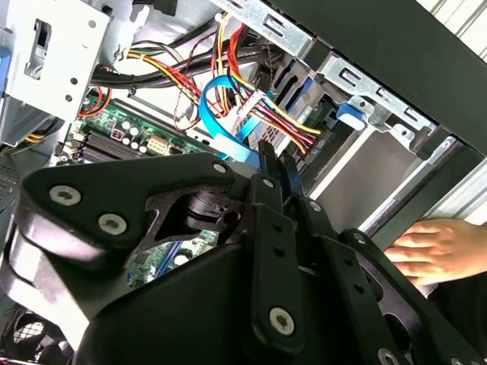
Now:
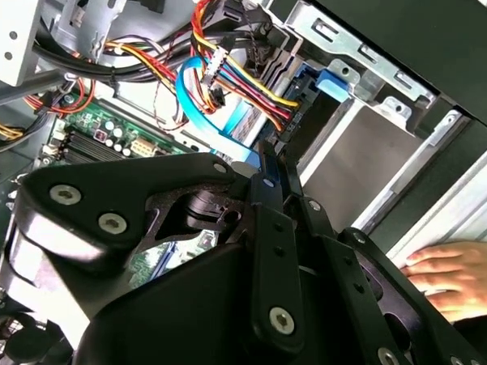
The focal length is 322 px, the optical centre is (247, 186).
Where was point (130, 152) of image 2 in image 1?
[147, 149]
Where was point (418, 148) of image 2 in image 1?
[418, 166]
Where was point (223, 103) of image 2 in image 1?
[235, 104]
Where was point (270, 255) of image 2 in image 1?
on the gripper
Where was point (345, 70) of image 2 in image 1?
[362, 103]
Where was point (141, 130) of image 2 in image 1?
[155, 128]
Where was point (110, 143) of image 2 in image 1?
[127, 141]
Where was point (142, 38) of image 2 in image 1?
[157, 43]
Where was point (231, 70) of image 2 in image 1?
[265, 106]
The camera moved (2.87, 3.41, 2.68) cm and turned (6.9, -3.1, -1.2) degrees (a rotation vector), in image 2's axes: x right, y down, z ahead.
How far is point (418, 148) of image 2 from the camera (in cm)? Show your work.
In image 1: (418, 166)
Lens distortion: small
Corrected for the turn = (418, 166) rotated by (-6.9, 3.1, 1.2) degrees = (441, 209)
Disparity in y = 209 - 148 = 61 px
Pixels from centre = 209 - 186 = 23 px
Depth = (focal length * move down - pixels from centre * move ahead) / disparity = (322 * 3.41 - 23 * 2.68) / 61 = (1098.02 - 61.64) / 61 = 1036.38 / 61 = 17.0 cm
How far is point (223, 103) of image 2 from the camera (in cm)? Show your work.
In image 1: (235, 104)
Lens distortion: small
Corrected for the turn = (235, 104) rotated by (-6.9, 3.1, 1.2) degrees = (254, 144)
Disparity in y = 144 - 103 = 41 px
Pixels from centre = 144 - 186 = -42 px
Depth = (focal length * move down - pixels from centre * move ahead) / disparity = (322 * 3.41 - (-42) * 2.68) / 41 = (1098.02 - (-112.56)) / 41 = 1210.58 / 41 = 29.5 cm
